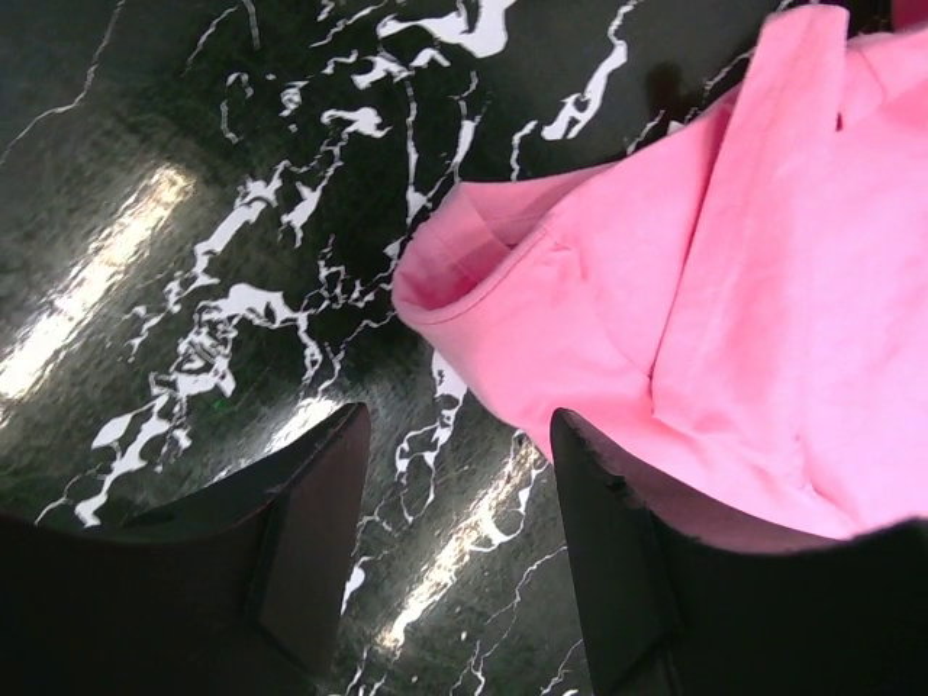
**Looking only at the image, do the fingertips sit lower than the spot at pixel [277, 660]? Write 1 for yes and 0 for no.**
0

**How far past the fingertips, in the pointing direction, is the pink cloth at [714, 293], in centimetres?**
Approximately 10.4 centimeters

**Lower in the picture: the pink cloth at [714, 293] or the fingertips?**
The fingertips

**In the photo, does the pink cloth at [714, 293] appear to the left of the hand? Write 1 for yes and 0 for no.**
0

